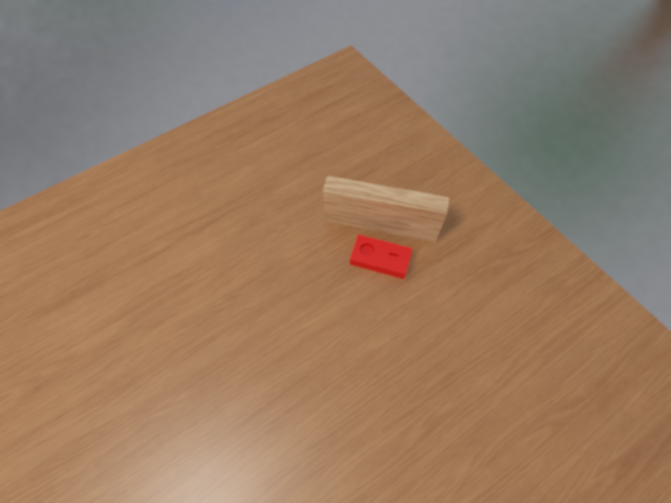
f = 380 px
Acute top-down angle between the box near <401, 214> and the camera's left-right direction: 14 deg
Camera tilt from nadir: 27 deg
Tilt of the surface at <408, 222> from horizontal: 90 deg
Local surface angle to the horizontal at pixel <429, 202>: 0 deg
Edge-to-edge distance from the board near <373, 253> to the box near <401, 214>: 0.019 metres
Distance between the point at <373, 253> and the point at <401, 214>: 0.059 metres
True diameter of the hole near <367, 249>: 0.019 metres
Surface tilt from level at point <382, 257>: 0 deg
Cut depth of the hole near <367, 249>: 0.007 metres
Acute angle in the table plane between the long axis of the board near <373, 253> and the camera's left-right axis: 18 deg
